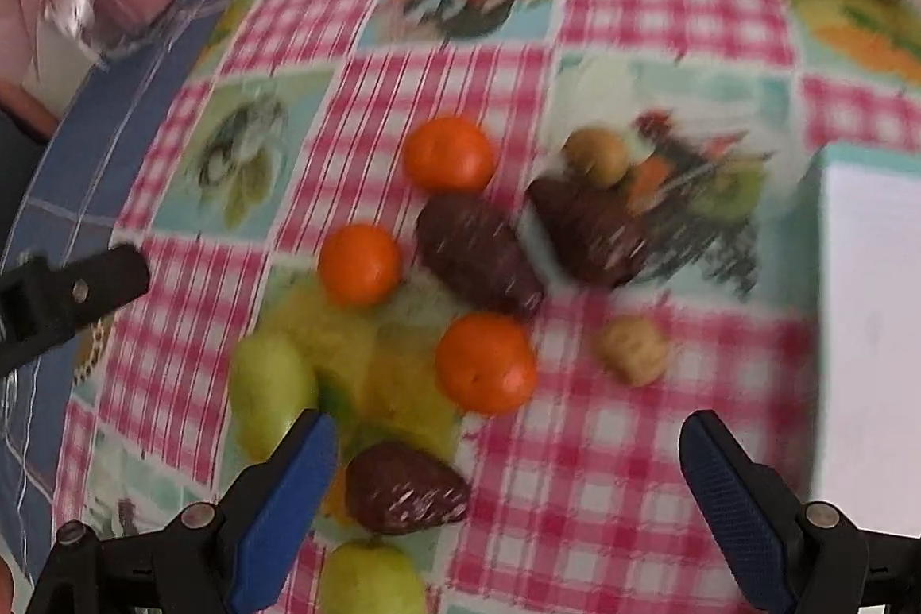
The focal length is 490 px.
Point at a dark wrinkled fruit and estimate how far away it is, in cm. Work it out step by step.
Pixel: (466, 242)
Edge pixels: (426, 204), (537, 311)
Apparent size = √((537 − 426)² + (311 − 204)²) = 154 px
Actual size ≈ 5.7 cm
Depth = focal length × actual size / apparent size = 490 × 5.7 / 154 = 18.1 cm
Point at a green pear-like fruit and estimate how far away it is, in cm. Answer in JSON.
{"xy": [373, 604], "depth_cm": 13.2}
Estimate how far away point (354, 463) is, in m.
0.16
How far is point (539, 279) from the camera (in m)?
0.18
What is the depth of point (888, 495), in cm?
13.1
